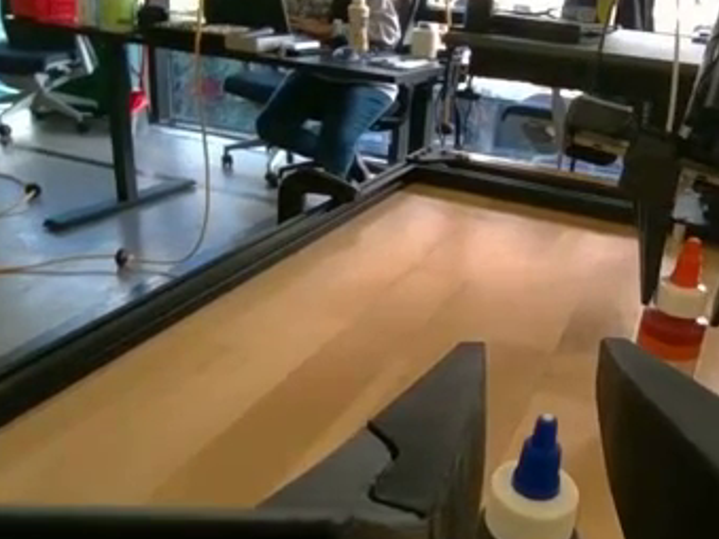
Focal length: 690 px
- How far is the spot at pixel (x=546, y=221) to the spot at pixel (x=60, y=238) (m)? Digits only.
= 2.238
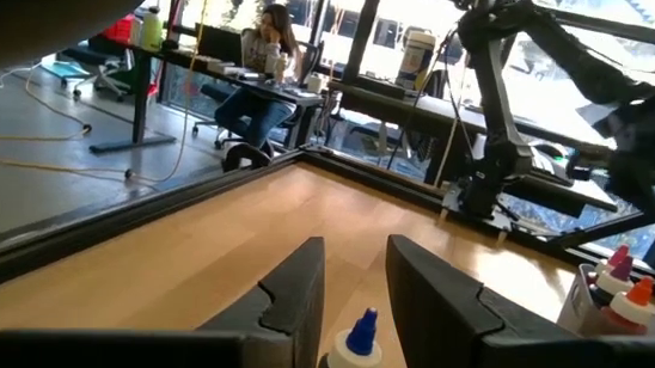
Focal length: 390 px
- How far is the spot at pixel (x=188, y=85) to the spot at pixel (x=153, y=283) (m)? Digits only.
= 3.140
